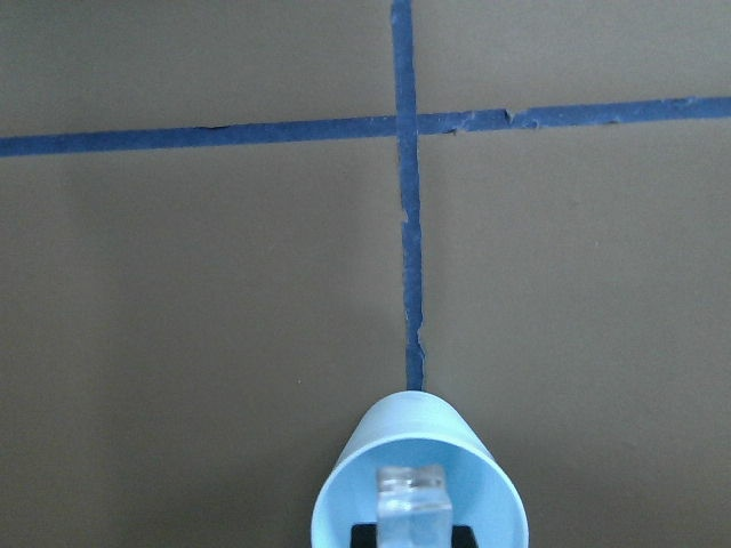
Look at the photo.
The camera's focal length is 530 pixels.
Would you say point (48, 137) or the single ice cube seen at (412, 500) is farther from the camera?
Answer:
point (48, 137)
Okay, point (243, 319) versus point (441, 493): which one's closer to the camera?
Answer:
point (441, 493)
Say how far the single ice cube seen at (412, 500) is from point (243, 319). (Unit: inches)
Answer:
approximately 5.7 inches
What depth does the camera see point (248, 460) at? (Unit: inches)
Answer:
approximately 10.9 inches
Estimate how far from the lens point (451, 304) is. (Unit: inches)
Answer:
approximately 10.4 inches
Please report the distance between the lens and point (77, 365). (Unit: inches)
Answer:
approximately 10.9 inches
